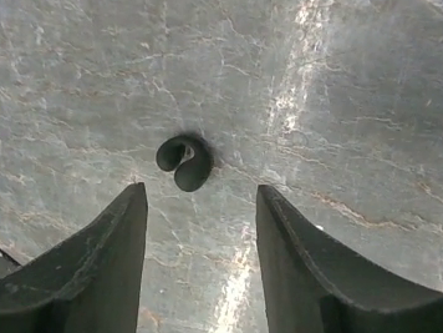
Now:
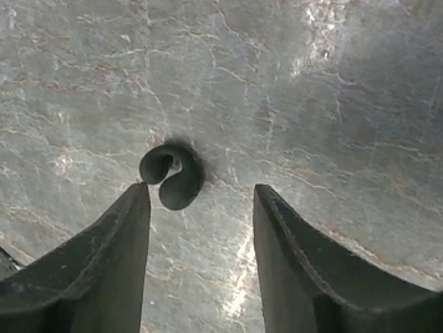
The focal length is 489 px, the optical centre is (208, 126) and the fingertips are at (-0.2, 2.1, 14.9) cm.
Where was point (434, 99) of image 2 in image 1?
[401, 77]
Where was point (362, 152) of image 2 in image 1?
[347, 126]
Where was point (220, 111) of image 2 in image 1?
[228, 102]
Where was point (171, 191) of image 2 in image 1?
[185, 174]
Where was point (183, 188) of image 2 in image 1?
[196, 171]
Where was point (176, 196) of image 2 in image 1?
[189, 178]
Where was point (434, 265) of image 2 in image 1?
[409, 217]
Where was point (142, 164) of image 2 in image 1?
[158, 155]
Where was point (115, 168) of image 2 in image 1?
[131, 164]
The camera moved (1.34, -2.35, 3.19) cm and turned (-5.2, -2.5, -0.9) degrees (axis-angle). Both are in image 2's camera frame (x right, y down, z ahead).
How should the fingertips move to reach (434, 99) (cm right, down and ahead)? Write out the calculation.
Same point in image 1: (401, 77)
Lens distortion: small
Without the rotation = (401, 77) rotated by (5.2, 2.5, 0.9) degrees = (430, 34)
Disparity in y = 34 - 99 = -65 px
Pixels from centre = 34 - 126 = -92 px
Depth = (focal length * move down - pixels from centre * move ahead) / disparity = (489 * (-2.35) - (-92) * 3.19) / (-65) = (-1149.15 - (-293.48)) / (-65) = -855.67 / (-65) = 13.2 cm
Right of the camera = (x - centre x) * depth / focal length = (434 - 208) * 13.2 / 489 = 6.1 cm
Down from the camera = (y - centre y) * depth / focal length = (99 - 126) * 13.2 / 489 = -0.7 cm
From the fingertips = (right, down, depth) - fingertips = (6.1, -0.7, 13.2) - (-0.2, 2.1, 14.9) = (6.3, -2.8, -1.7) cm
Between the fingers? no
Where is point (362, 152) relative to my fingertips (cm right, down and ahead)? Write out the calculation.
Same point in image 1: (347, 126)
Lens distortion: small
Without the rotation = (347, 126) rotated by (5.2, 2.5, 0.9) degrees = (371, 84)
Disparity in y = 84 - 152 = -68 px
Pixels from centre = 84 - 126 = -42 px
Depth = (focal length * move down - pixels from centre * move ahead) / disparity = (489 * (-2.35) - (-42) * 3.19) / (-68) = (-1149.15 - (-133.98)) / (-68) = -1015.17 / (-68) = 14.9 cm
Right of the camera = (x - centre x) * depth / focal length = (362 - 208) * 14.9 / 489 = 4.7 cm
Down from the camera = (y - centre y) * depth / focal length = (152 - 126) * 14.9 / 489 = 0.8 cm
From the fingertips = (right, down, depth) - fingertips = (4.7, 0.8, 14.9) - (-0.2, 2.1, 14.9) = (4.9, -1.3, 0.0) cm
Between the fingers? maybe
